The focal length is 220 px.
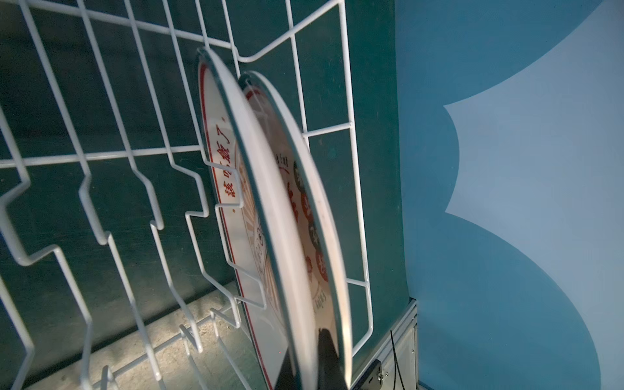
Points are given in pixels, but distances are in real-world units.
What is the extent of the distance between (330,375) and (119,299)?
0.190m

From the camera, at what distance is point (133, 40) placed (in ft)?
0.530

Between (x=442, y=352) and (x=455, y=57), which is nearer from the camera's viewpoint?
(x=455, y=57)

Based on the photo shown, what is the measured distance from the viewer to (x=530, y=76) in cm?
36.3

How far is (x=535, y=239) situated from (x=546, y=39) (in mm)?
313

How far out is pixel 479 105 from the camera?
41.5cm

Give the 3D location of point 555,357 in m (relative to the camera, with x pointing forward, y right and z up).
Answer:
(0.437, 0.503, -0.265)

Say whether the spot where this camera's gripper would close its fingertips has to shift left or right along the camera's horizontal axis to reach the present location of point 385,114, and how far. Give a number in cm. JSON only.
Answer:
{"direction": "right", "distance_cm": 15.2}

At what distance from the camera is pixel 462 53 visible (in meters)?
0.410

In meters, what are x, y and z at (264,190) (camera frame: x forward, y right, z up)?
(0.066, -0.013, 0.007)

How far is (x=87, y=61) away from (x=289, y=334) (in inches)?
8.32

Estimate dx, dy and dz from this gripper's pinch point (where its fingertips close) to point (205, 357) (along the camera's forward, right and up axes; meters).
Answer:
(0.133, -0.105, -0.087)

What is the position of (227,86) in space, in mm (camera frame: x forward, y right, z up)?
(80, -30, 44)

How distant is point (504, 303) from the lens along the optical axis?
18.69 inches

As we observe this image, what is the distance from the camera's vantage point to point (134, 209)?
0.174m

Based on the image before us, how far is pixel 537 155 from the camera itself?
0.382 m

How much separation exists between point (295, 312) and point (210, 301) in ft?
0.644

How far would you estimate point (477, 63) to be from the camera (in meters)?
0.401

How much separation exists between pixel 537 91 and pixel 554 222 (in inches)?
8.48

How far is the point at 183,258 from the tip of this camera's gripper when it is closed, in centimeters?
15.9

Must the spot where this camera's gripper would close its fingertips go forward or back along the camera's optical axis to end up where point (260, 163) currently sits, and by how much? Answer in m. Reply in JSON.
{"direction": "back", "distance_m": 0.025}

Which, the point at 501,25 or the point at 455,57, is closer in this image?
the point at 501,25

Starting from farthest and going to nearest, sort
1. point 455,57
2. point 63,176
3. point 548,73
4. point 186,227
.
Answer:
point 455,57 > point 548,73 > point 186,227 > point 63,176

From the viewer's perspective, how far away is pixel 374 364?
0.476 metres

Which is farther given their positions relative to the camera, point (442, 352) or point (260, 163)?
point (442, 352)

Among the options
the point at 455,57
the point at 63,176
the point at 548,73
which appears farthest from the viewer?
the point at 455,57
